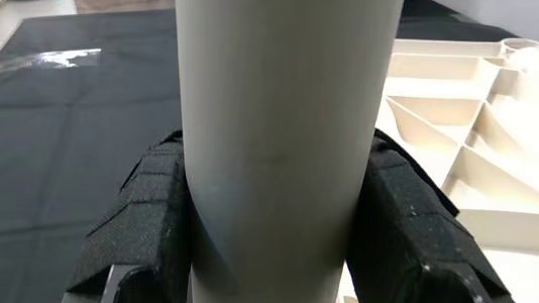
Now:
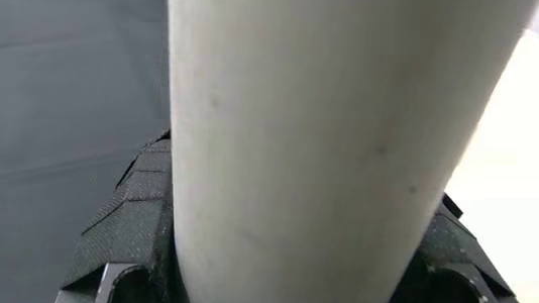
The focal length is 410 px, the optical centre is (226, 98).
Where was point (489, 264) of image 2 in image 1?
on the gripper
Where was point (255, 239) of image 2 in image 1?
out of view
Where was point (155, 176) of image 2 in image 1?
on the gripper
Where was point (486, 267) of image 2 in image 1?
on the gripper
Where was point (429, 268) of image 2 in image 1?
on the gripper
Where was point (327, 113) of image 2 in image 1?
out of view
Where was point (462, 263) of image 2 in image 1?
on the gripper
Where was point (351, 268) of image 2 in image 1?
out of view
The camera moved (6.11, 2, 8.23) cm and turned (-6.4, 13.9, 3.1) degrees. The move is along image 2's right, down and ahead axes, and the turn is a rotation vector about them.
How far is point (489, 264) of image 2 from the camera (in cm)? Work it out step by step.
Match in image 1: it moves with the camera, so can't triangulate
Depth ~ 6.2 cm
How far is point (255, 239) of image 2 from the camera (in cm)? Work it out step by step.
Match in image 1: out of view, so can't triangulate
Depth ~ 5.5 cm
